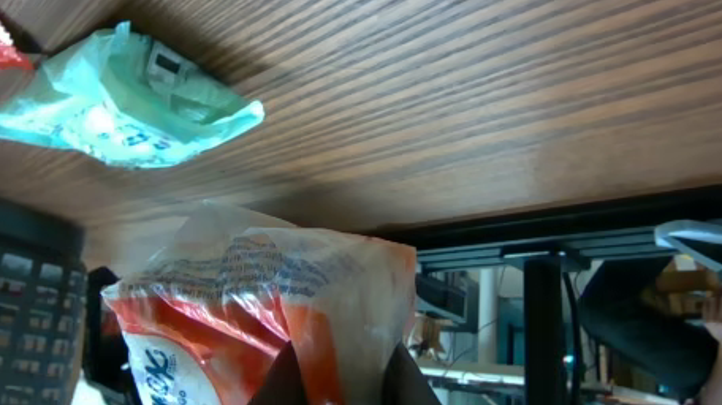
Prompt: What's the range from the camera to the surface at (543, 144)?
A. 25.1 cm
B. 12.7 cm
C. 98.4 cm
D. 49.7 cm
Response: A. 25.1 cm

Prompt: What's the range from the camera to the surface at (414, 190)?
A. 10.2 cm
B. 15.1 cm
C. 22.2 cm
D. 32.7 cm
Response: D. 32.7 cm

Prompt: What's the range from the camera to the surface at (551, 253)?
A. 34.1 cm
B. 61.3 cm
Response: A. 34.1 cm

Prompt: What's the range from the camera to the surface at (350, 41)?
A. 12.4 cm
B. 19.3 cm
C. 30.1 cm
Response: B. 19.3 cm

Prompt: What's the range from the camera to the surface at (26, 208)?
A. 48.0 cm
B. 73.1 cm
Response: A. 48.0 cm

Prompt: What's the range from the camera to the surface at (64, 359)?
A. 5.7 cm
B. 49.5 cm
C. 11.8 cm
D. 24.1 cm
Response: B. 49.5 cm

